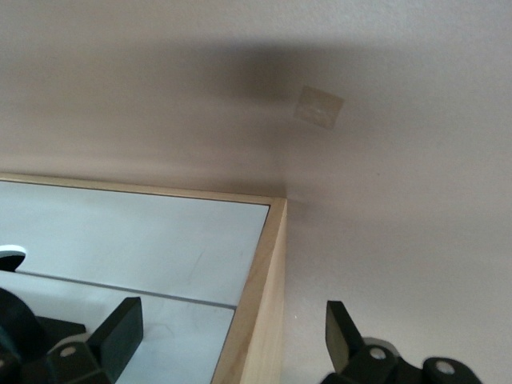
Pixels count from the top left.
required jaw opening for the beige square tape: 3 cm.
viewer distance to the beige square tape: 21 cm.
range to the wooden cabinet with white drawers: 20 cm.
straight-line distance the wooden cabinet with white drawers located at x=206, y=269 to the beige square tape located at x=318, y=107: 13 cm.
